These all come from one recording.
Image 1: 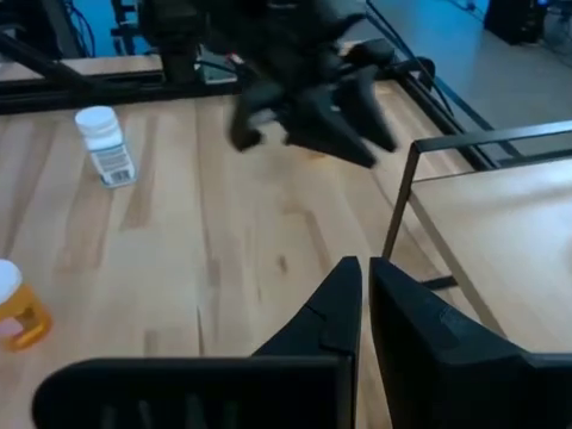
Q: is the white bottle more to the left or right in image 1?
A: Left
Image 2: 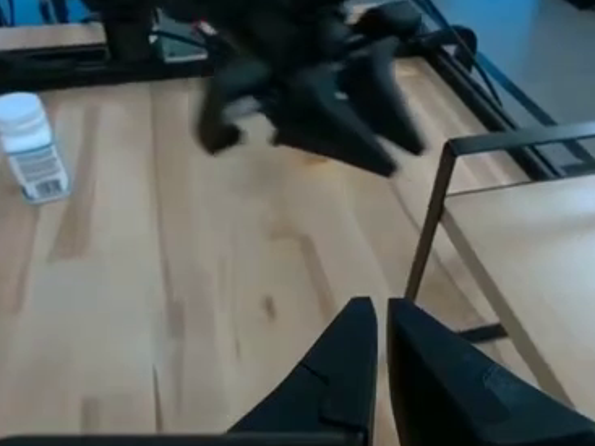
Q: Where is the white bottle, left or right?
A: Left
